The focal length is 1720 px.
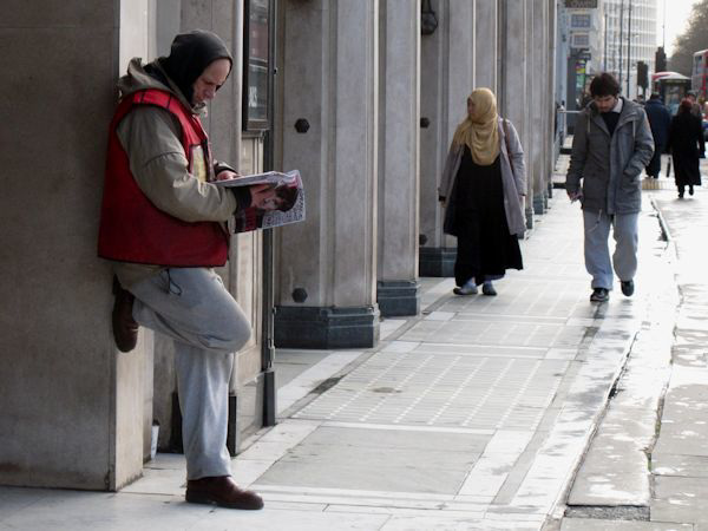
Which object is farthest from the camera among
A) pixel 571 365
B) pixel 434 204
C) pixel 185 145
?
pixel 434 204

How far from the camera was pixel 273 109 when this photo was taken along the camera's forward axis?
8.09m

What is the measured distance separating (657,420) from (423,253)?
7.40m

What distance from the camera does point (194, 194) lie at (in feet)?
19.6

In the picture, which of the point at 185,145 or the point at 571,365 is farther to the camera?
the point at 571,365

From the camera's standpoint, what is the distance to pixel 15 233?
6.50 m

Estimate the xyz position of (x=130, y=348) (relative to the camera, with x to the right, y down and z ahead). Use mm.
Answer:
(-838, 312, 6441)

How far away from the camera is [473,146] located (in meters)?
13.6

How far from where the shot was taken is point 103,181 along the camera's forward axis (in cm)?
643

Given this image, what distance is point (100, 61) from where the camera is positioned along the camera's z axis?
639 centimetres

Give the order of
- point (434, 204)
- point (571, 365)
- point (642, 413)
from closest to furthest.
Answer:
point (642, 413) → point (571, 365) → point (434, 204)

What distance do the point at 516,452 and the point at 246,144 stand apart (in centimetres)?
190

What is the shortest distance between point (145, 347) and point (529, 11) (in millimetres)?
18754

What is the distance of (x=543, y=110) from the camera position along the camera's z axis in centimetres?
2850

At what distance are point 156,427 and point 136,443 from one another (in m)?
0.52

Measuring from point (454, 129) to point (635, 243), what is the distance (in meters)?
2.53

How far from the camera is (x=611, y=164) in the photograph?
13227 millimetres

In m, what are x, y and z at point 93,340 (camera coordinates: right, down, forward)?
(-0.98, 0.28, 6.46)

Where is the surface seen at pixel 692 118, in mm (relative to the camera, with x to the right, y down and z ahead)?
(6163, -2678, 31344)

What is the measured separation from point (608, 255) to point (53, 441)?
795cm

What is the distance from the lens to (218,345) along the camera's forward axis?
618cm

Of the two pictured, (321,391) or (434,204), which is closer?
(321,391)

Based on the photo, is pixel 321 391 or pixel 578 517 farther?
pixel 321 391
